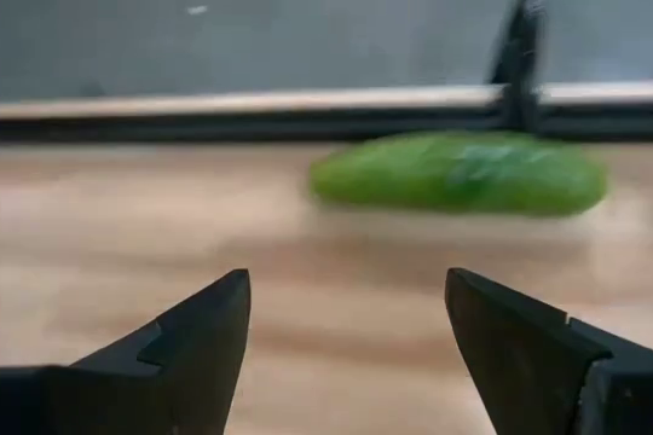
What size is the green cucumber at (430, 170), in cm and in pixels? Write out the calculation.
True size ≈ 15.9 cm
Opposite edges: (313, 165), (605, 178)
Size in the image = √((605 − 313)² + (178 − 165)²) = 292 px
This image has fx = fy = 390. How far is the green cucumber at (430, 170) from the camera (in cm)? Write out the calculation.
Depth = focal length × true size ÷ size in the image = 390 × 15.9 ÷ 292 = 21.2 cm
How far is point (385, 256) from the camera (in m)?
0.240
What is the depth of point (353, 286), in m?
0.239
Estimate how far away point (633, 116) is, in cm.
21.9
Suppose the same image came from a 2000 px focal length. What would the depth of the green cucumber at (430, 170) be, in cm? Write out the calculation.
Depth = focal length × true size ÷ size in the image = 2000 × 15.9 ÷ 292 = 108.9 cm
